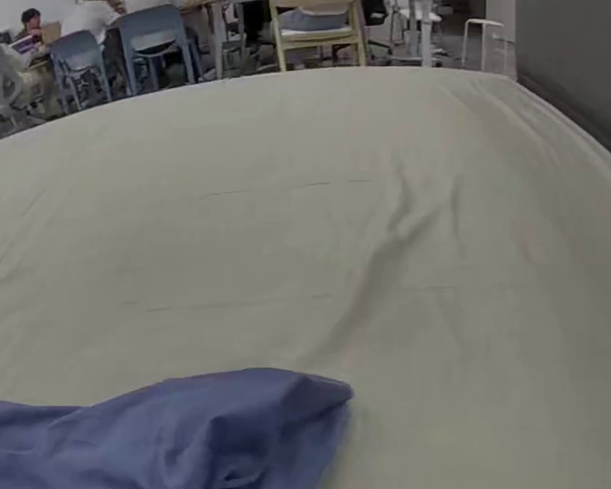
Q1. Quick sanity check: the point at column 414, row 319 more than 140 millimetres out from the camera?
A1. Yes

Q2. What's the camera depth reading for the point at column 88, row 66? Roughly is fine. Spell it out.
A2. Three thousand sixty-one millimetres

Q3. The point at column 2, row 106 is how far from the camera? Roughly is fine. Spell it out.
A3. Three thousand seventy-six millimetres

